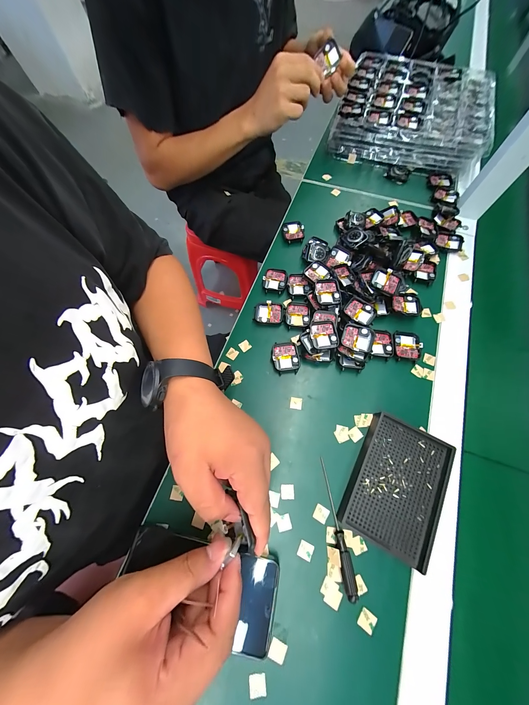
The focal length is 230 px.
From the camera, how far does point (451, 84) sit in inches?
19.49

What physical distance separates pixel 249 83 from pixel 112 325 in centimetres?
67.0

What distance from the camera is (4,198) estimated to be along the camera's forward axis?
0.151 meters

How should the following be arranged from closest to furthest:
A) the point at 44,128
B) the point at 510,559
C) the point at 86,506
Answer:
the point at 44,128, the point at 86,506, the point at 510,559

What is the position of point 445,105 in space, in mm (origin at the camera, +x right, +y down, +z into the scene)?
(357, -486, 463)

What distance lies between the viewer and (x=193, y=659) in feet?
0.448

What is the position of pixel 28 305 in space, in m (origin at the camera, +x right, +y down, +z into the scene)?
(-0.158, -0.031, 0.157)

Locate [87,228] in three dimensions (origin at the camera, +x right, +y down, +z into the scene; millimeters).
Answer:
(-153, -107, 203)

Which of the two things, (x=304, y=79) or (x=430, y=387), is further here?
(x=304, y=79)

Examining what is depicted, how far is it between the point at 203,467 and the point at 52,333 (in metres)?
0.148

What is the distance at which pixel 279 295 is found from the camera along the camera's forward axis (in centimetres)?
38.5

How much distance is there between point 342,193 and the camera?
1.577 feet

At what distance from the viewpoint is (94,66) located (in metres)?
1.669

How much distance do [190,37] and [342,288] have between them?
498 mm

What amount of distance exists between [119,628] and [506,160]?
2.218ft

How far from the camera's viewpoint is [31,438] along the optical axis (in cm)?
16.3

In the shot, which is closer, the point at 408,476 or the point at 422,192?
the point at 408,476

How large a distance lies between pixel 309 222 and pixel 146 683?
637 millimetres

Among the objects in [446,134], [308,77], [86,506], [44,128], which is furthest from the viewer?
[446,134]

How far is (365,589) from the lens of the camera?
249 millimetres

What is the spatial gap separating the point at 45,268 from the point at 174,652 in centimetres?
26.3

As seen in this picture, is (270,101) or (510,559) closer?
(510,559)

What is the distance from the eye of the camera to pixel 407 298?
0.362 metres
